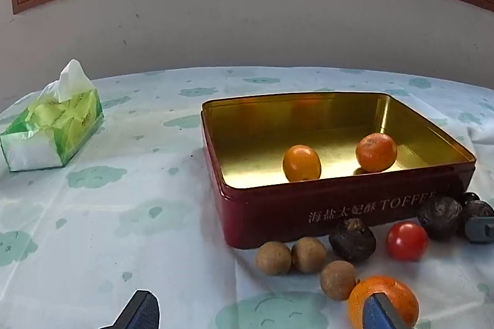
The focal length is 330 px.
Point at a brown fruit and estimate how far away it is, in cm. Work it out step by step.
Position in the image: (309, 255)
Opposite edges: (308, 237), (311, 273)
Apparent size = √((311 − 308)² + (273 − 237)²) = 36 px
True size ≈ 2.4 cm
Distance = focal length × true size / apparent size = 330 × 2.4 / 36 = 22.0 cm
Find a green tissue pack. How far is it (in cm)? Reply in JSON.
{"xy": [54, 130], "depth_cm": 31.0}
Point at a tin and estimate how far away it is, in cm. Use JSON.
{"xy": [343, 215], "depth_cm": 24.3}
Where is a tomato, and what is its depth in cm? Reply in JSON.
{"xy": [407, 240], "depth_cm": 21.5}
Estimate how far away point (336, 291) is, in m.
0.19
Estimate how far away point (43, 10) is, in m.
0.59
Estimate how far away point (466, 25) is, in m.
0.65
